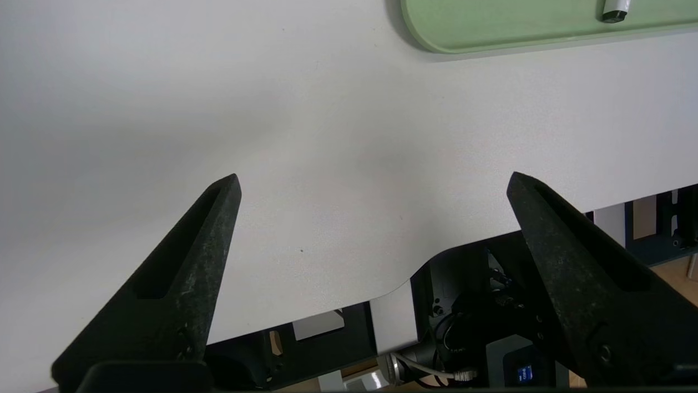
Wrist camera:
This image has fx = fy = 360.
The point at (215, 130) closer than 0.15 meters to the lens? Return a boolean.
False
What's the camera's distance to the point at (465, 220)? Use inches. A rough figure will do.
11 inches.
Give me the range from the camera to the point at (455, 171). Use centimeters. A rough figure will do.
27 centimeters.
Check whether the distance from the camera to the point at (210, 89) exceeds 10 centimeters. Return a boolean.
True
